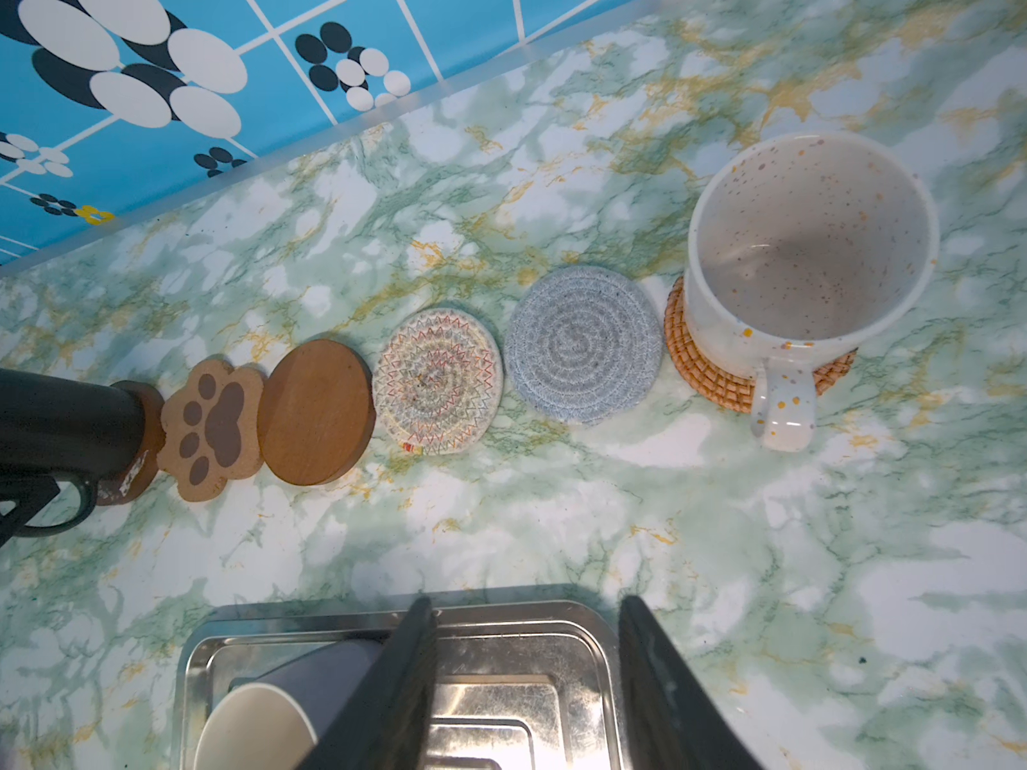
Suppose the image is mirrored across its vertical midline. Is the rattan coaster at pixel (728, 389) then right or left of centre?
Answer: Left
If the robot turned its wrist camera as little as possible so that the rattan coaster at pixel (728, 389) ended up dead centre, would it turn left or right?
Answer: Right
